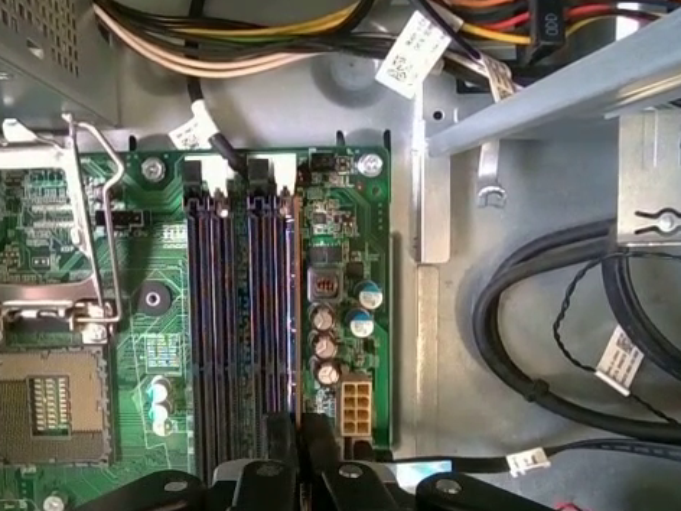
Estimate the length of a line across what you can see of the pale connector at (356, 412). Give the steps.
True span ≈ 1.9 cm
Endpoints: (356, 380), (356, 438)
Apparent span = 438 − 380 = 58 px
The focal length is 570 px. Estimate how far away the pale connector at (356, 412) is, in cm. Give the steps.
Depth = focal length × true span ÷ apparent span = 570 × 1.9 ÷ 58 = 18.7 cm
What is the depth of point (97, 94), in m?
0.174
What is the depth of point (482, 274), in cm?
20.7
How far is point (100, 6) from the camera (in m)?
0.172
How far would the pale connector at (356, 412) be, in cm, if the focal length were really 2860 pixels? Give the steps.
Depth = focal length × true span ÷ apparent span = 2860 × 1.9 ÷ 58 = 93.7 cm
